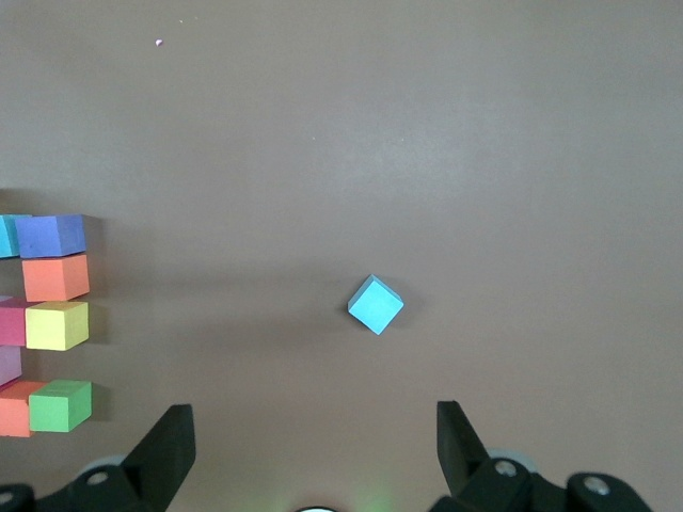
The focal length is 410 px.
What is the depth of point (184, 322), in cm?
67.5
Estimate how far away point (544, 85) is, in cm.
62.2
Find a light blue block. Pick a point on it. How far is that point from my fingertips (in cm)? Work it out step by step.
Where the fingertips would meet: at (316, 408), depth: about 16.4 cm
Light blue block: at (376, 304), depth: about 61.0 cm
Ahead = object depth - fingertip depth = 61.0 - 16.4 = 44.6 cm
Right of the fingertips: about 5.8 cm
Down from the fingertips: about 0.9 cm
Distance = sqrt(ahead^2 + right^2 + down^2) = sqrt(44.6^2 + 5.8^2 + 0.9^2) = 45.0 cm
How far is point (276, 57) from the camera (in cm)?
61.8
